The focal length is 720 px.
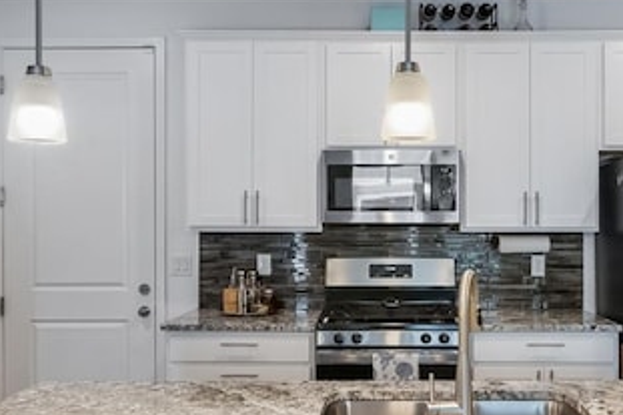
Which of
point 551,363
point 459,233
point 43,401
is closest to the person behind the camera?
point 43,401

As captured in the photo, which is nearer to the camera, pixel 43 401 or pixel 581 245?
pixel 43 401

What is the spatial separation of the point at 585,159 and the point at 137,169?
247 centimetres

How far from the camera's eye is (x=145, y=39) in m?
4.24

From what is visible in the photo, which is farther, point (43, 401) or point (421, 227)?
point (421, 227)

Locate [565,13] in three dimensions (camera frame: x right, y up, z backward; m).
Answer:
(1.45, 1.11, -3.95)

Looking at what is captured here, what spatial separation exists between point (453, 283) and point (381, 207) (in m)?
0.64

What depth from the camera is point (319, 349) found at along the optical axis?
348 cm

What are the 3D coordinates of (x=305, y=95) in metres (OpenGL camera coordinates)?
(-0.02, 0.58, -3.79)

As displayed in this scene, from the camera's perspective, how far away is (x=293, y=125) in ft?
12.5

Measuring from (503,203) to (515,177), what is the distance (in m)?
0.15

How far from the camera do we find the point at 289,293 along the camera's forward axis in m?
4.12

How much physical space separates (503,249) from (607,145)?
0.77 m

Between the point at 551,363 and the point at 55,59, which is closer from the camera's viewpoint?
the point at 551,363

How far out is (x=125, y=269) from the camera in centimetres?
424

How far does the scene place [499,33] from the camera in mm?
3666

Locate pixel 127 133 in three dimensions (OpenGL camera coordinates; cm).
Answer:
(-102, 42, -425)

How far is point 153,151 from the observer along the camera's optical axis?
13.9 feet

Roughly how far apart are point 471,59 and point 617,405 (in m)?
2.28

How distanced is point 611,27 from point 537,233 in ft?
4.12

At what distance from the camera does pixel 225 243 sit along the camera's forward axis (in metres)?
4.18

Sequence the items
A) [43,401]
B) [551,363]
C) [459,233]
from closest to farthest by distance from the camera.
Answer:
[43,401]
[551,363]
[459,233]

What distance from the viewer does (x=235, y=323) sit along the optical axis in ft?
11.9
